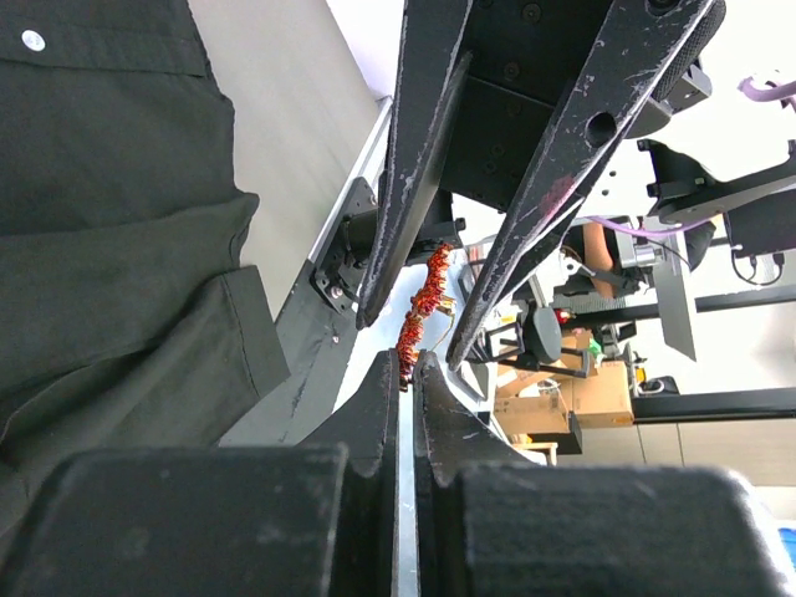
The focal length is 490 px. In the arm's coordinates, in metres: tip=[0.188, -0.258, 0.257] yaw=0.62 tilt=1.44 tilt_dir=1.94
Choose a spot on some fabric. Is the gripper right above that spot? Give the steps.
Fabric: at (139, 341)
Going straight down, the gripper lands at: (24, 421)
Gap right in the picture ≈ 0.054 m
Gap up in the picture ≈ 0.062 m
Picture right, in the arm's axes = (cos(yaw), sin(yaw)) = (cos(0.62), sin(0.62)) = (0.814, 0.581)
Picture up, in the arm's axes = (-sin(yaw), cos(yaw)) = (-0.581, 0.814)
Move = gap right × picture right + gap up × picture up = 0.054 × (0.814, 0.581) + 0.062 × (-0.581, 0.814) = (0.008, 0.082) m
New position = tip + move = (0.188, -0.258) + (0.008, 0.082) = (0.196, -0.176) m
Distance to move = √(0.008² + 0.082²) = 0.082 m
Lined up (within 0.02 m)? 0.082 ≥ 0.02, so no
